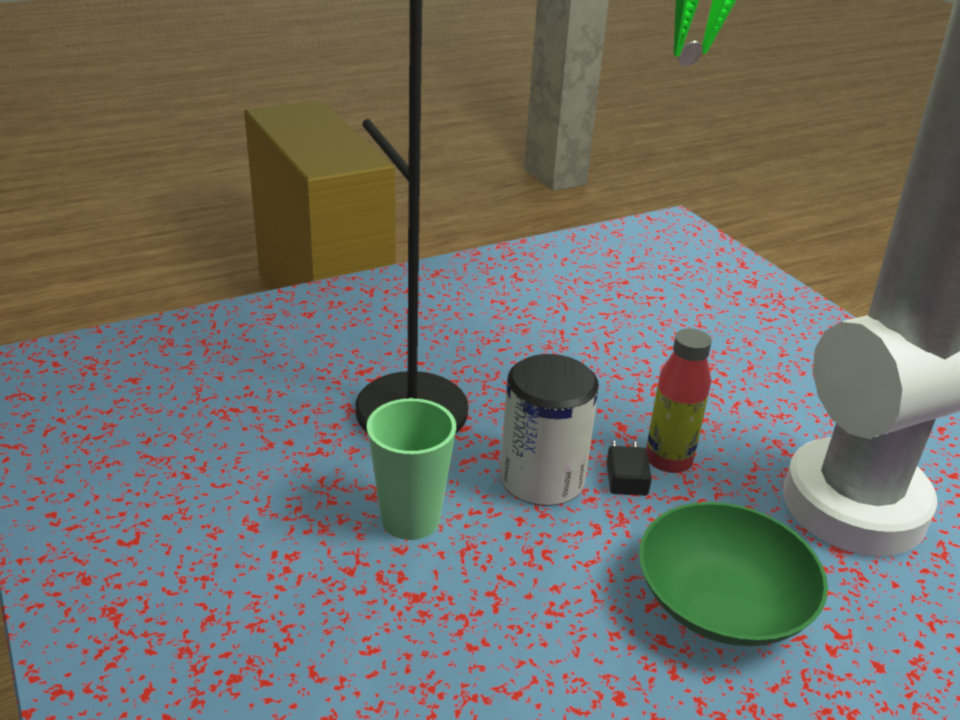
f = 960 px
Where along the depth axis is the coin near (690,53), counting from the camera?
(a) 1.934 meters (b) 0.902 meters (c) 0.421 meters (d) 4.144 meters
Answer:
(b) 0.902 meters
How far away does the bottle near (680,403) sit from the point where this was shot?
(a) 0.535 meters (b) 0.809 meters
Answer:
(b) 0.809 meters
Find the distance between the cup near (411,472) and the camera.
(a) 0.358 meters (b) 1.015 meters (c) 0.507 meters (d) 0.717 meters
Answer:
(d) 0.717 meters
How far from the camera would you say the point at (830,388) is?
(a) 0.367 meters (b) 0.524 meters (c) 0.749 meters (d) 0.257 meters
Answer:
(c) 0.749 meters
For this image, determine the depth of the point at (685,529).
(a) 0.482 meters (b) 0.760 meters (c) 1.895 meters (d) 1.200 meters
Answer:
(b) 0.760 meters
